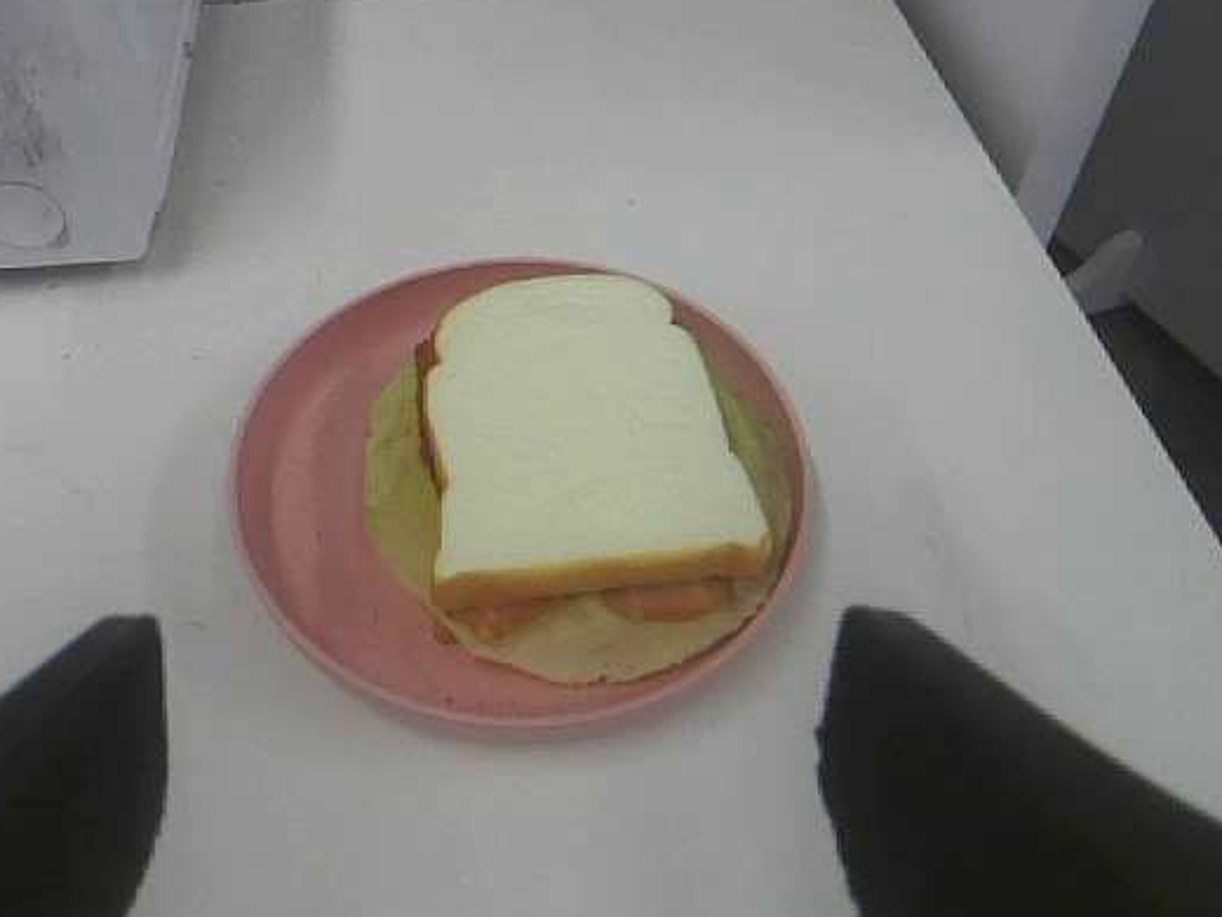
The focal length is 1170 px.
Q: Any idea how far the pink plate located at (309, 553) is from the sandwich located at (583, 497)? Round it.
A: approx 11cm
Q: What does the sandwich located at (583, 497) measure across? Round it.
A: 13cm, roughly.
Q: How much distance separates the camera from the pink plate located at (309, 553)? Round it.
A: The pink plate located at (309, 553) sits about 42cm away.
